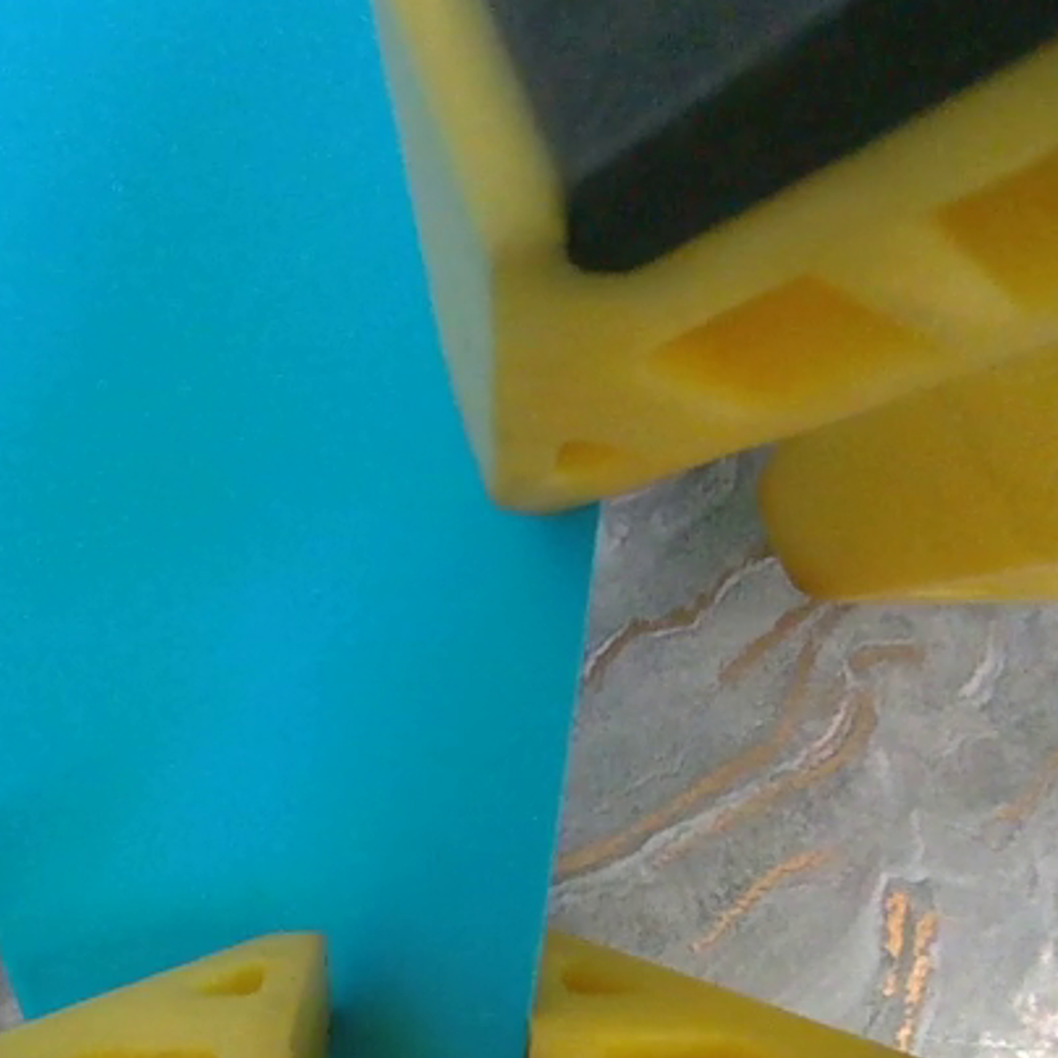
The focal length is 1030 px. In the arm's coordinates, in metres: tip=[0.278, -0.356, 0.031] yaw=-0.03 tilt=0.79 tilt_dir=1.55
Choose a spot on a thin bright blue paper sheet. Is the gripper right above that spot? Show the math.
Thin bright blue paper sheet: at (237, 663)
Spot straight below the gripper: (407, 987)
Error right in the picture ≈ -0.018 m
Error up in the picture ≈ 0.030 m
Picture right, in the arm's axes = (cos(yaw), sin(yaw)) = (cos(-0.03), sin(-0.03)) = (1.000, -0.030)
Picture up, in the arm's axes = (-sin(yaw), cos(yaw)) = (0.030, 1.000)
Move = error right × picture right + error up × picture up = -0.018 × (1.000, -0.030) + 0.030 × (0.030, 1.000) = (-0.017, 0.031) m
Goal = tip + move = (0.278, -0.356) + (-0.017, 0.031) = (0.261, -0.325) m
Distance to move = √((-0.017)² + 0.031²) = 0.035 m
Lined up (within 0.02 m)? 0.035 ≥ 0.02, so no
